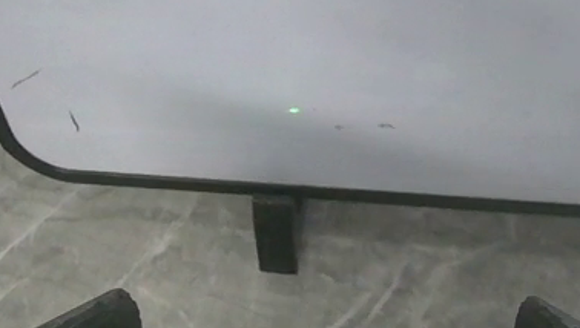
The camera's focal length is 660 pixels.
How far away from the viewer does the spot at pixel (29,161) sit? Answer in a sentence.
The camera is 0.221 metres from the spot at pixel (29,161).

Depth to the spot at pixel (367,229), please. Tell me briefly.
Somewhere near 0.238 metres.

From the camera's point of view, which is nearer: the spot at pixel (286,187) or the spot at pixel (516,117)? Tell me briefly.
The spot at pixel (516,117), by the look of it.

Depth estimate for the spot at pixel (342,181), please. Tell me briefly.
Depth: 0.212 metres.

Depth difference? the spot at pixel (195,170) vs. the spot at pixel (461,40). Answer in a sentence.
The gap is 0.045 metres.

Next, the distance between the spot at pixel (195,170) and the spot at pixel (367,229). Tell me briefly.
0.065 metres or so.

